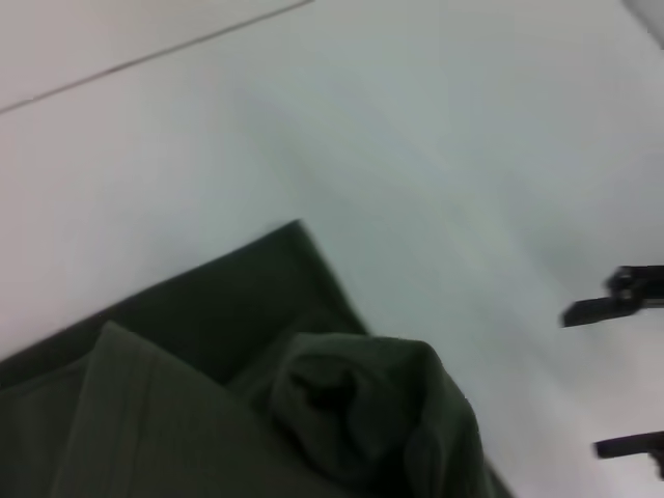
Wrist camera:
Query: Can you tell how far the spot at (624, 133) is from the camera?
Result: 0.523 m
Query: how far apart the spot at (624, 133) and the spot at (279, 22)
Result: 0.294 m
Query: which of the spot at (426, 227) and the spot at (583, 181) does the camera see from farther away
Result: The spot at (583, 181)
